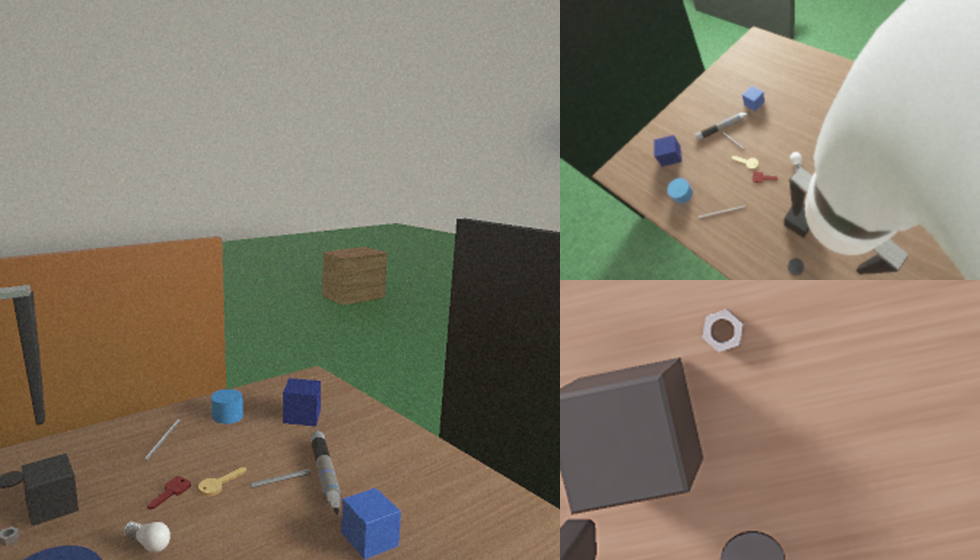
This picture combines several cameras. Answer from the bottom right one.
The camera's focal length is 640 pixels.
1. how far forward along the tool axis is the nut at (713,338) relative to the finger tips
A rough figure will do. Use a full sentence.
The forward offset of the nut at (713,338) from the gripper's fingertips along the gripper's pointing direction is 7 centimeters.
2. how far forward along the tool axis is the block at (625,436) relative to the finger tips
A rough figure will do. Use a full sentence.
The forward offset of the block at (625,436) from the gripper's fingertips along the gripper's pointing direction is 4 centimeters.
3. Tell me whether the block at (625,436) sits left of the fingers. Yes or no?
yes
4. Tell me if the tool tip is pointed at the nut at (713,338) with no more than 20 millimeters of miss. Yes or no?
no
